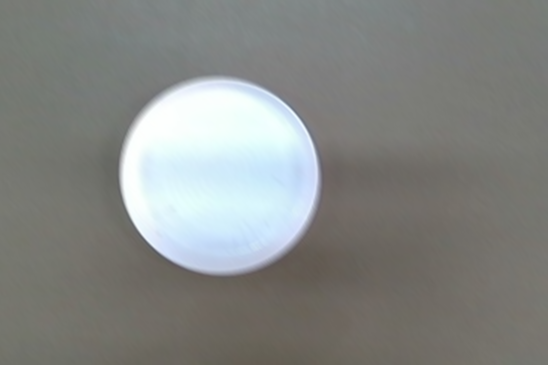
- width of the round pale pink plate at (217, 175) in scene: 0.19 metres
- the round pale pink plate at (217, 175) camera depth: 0.55 metres
